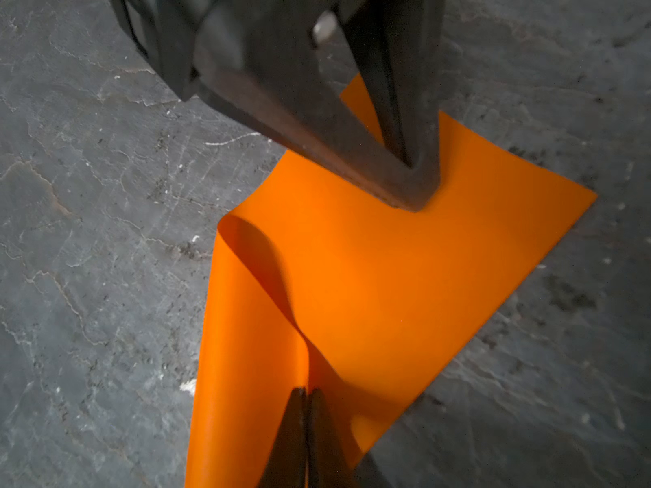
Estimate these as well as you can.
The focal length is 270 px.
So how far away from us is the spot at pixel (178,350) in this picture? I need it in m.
Close to 0.115 metres.
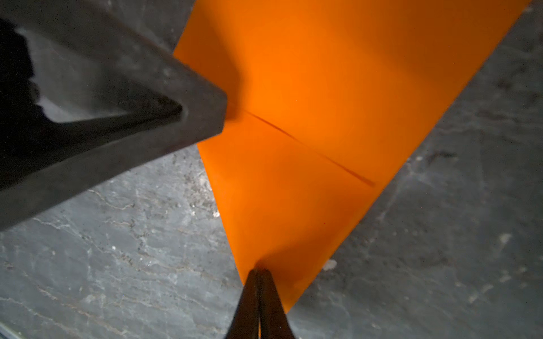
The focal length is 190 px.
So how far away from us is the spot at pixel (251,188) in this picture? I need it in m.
Close to 0.085 metres.
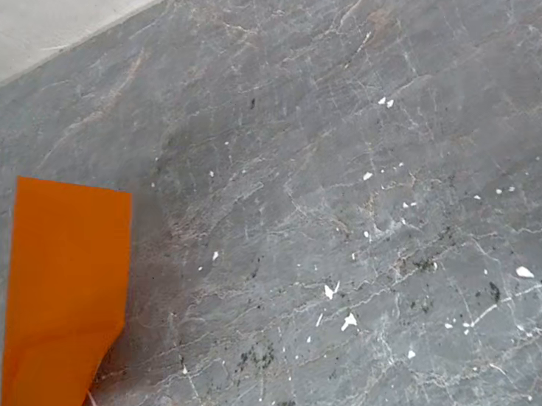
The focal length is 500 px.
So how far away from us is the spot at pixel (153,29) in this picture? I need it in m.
Close to 0.581 metres.
